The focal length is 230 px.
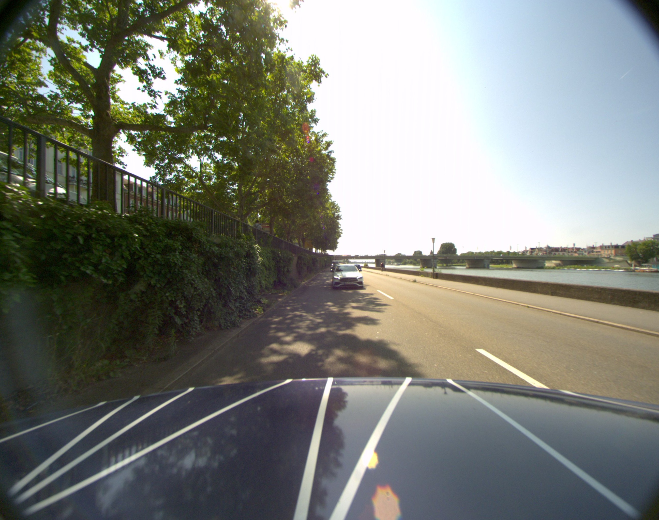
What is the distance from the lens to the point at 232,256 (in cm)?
672

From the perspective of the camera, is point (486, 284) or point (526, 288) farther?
point (486, 284)

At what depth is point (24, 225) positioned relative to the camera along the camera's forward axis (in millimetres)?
2237

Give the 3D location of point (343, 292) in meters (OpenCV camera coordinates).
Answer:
(0.72, 1.69, 13.20)

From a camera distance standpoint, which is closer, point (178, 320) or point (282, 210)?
point (178, 320)

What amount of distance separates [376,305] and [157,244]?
703 cm

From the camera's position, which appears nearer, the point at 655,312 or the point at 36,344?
the point at 36,344

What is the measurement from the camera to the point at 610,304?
823 centimetres

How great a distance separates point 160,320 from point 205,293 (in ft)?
3.08

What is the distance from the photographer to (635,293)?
7773 mm

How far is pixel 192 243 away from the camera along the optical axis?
180 inches

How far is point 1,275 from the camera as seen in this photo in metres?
1.97

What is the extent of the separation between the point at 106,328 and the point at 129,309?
330mm

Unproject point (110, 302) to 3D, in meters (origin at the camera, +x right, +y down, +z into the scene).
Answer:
(-3.21, 0.57, 3.37)

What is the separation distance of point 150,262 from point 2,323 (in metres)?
1.70

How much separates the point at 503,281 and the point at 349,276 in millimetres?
8923

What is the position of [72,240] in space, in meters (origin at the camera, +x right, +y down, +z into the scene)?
(-2.89, -0.25, 2.59)

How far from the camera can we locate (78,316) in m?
2.77

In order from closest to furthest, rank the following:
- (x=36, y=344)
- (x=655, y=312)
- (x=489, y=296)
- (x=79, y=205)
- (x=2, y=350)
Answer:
(x=2, y=350), (x=36, y=344), (x=79, y=205), (x=655, y=312), (x=489, y=296)

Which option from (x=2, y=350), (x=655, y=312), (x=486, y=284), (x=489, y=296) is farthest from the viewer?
(x=486, y=284)

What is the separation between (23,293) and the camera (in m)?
2.29

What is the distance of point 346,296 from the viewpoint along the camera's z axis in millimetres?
11275

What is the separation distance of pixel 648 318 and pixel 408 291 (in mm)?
8066
